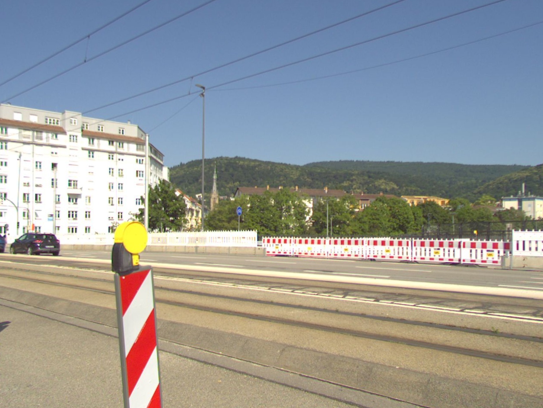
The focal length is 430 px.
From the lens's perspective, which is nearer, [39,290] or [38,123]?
[39,290]

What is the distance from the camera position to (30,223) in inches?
2911

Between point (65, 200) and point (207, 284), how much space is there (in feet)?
255

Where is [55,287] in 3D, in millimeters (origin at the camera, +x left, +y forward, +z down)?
(4812, 9338, 1795)

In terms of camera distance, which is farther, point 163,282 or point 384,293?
point 163,282

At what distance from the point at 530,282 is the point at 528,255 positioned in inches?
195

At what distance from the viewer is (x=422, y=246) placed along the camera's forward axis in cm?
1938

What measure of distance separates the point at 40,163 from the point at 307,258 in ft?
222

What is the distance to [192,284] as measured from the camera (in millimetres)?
9533

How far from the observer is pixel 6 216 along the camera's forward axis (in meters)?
71.7

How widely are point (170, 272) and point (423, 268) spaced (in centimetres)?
977

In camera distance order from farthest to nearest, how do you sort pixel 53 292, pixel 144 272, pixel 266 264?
pixel 266 264
pixel 144 272
pixel 53 292

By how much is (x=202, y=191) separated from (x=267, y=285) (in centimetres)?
2383

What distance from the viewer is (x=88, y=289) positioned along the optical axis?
9006 millimetres

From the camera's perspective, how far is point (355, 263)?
66.2ft

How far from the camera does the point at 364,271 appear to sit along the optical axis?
50.9 ft

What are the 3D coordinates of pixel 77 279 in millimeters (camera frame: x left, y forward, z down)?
(5009, 10836, 1898)

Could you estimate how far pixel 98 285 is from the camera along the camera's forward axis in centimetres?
947

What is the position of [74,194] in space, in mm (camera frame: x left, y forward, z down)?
(36618, 78259, -1707)

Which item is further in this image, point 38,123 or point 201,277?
point 38,123

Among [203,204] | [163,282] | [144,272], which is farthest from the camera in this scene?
[203,204]

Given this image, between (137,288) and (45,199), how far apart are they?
76737 mm

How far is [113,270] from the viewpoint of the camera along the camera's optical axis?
1388cm
